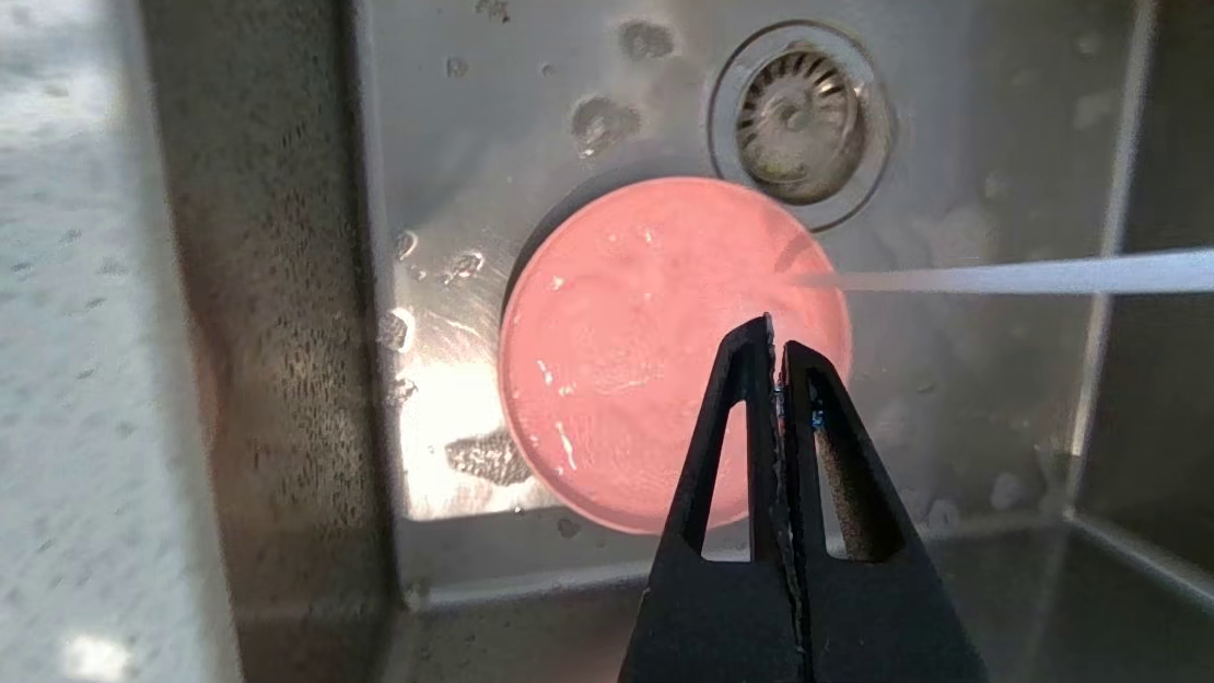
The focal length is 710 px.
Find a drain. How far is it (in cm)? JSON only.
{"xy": [802, 114], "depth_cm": 41.6}
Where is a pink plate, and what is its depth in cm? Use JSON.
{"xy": [643, 350], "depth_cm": 39.0}
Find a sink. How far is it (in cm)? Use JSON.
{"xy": [283, 305], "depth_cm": 23.4}
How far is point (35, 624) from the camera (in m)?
0.152
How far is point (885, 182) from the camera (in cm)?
43.9
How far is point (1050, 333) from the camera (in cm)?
49.5
